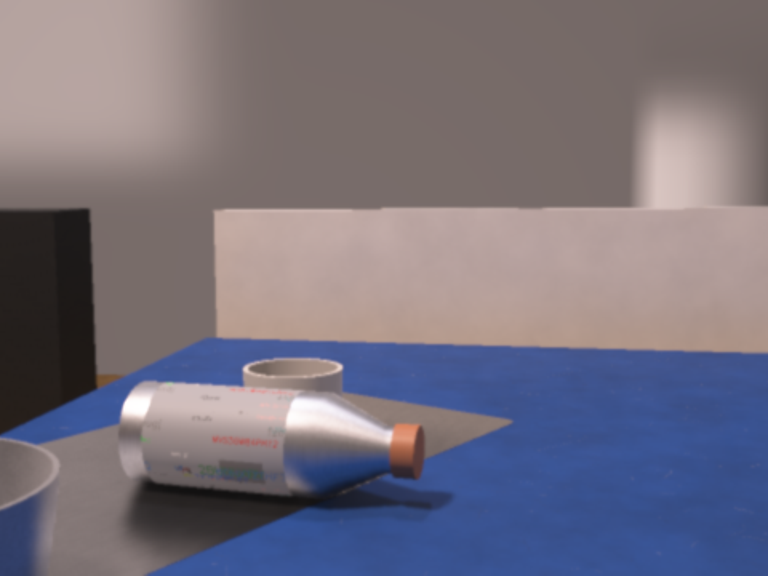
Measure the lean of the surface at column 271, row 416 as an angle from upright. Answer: approximately 43°
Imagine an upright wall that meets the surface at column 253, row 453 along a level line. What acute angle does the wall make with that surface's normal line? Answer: approximately 89°
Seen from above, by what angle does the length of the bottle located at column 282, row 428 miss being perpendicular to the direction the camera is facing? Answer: approximately 15°
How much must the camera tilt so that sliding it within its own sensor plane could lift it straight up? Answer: approximately 7°
